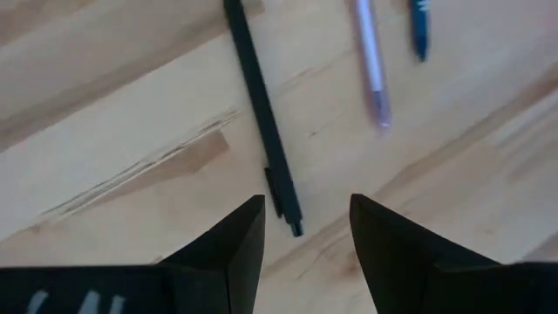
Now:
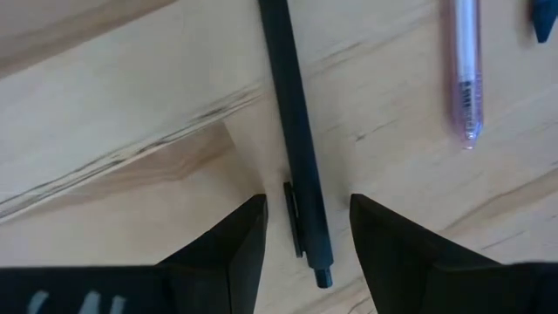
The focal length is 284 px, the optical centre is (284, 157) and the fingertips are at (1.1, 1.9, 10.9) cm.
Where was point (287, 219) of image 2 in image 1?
[268, 192]
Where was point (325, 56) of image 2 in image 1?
[284, 81]
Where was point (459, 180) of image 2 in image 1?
[382, 156]
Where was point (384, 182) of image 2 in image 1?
[334, 162]
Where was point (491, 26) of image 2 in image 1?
[390, 54]
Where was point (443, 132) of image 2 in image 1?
[367, 124]
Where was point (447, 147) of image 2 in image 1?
[372, 135]
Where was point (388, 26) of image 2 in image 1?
[324, 59]
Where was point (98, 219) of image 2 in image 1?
[139, 204]
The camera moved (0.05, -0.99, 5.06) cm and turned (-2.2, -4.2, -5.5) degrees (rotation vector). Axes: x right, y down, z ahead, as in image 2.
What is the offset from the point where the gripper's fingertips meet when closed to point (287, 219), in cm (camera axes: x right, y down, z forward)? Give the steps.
Match in image 1: (268, 192)
Lens distortion: small
With the camera's turn undone = (268, 192) rotated by (2.2, 4.2, 5.5) degrees = (286, 180)
Shift in y = 180 - 219 = -39 px
Pixels from centre = 180 - 157 = 23 px
Depth = (focal length * move down - pixels from centre * move ahead) / shift = (284 * (-0.99) - 23 * 5.06) / (-39) = (-281.16 - 116.38) / (-39) = -397.54 / (-39) = 10.2 cm
Right of the camera = (x - centre x) * depth / focal length = (287 - 284) * 10.2 / 284 = 0.1 cm
Down from the camera = (y - centre y) * depth / focal length = (219 - 157) * 10.2 / 284 = 2.2 cm
From the fingertips = (right, down, depth) - fingertips = (0.1, 2.2, 10.2) - (1.1, 1.9, 10.9) = (-1.0, 0.3, -0.7) cm
Is that point where the fingertips would close? yes
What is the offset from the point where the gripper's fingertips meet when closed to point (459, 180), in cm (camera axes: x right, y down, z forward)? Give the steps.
Match in image 1: (382, 156)
Lens distortion: small
With the camera's turn undone = (382, 156) rotated by (2.2, 4.2, 5.5) degrees = (406, 156)
Shift in x = 406 - 459 = -53 px
Pixels from centre = 406 - 284 = 122 px
Depth = (focal length * move right - pixels from centre * move ahead) / shift = (284 * 0.05 - 122 * 5.06) / (-53) = (14.2 - 617.32) / (-53) = -603.12 / (-53) = 11.4 cm
Right of the camera = (x - centre x) * depth / focal length = (459 - 284) * 11.4 / 284 = 7.0 cm
Down from the camera = (y - centre y) * depth / focal length = (180 - 157) * 11.4 / 284 = 0.9 cm
From the fingertips = (right, down, depth) - fingertips = (7.0, 0.9, 11.4) - (1.1, 1.9, 10.9) = (5.9, -1.0, 0.5) cm
Is that point where the fingertips would close? no
